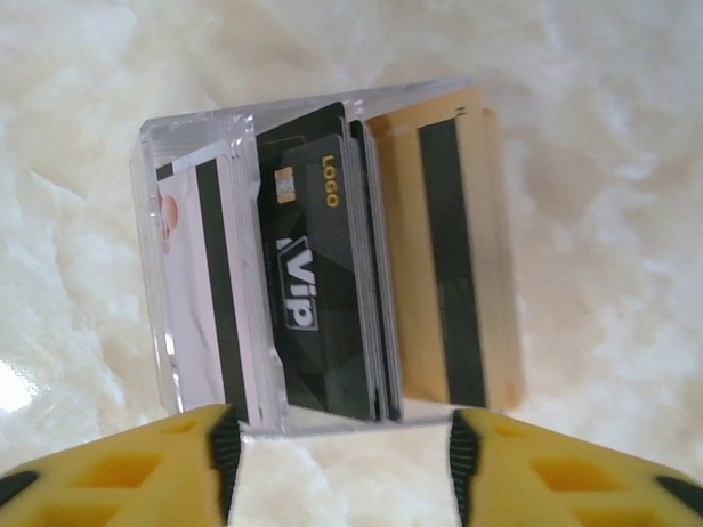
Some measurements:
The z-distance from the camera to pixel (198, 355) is 155 millimetres.
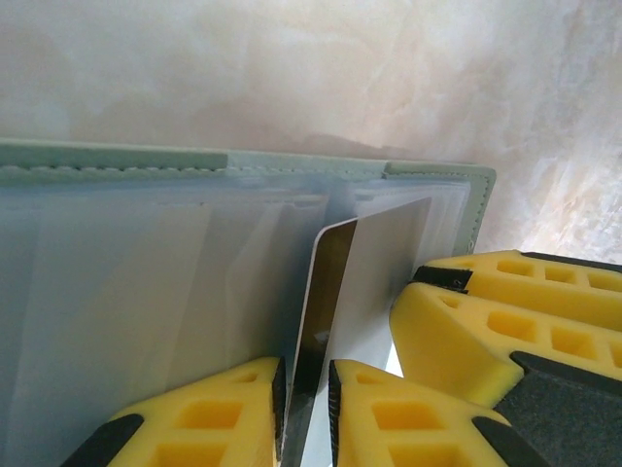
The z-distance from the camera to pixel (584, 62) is 151 millimetres.
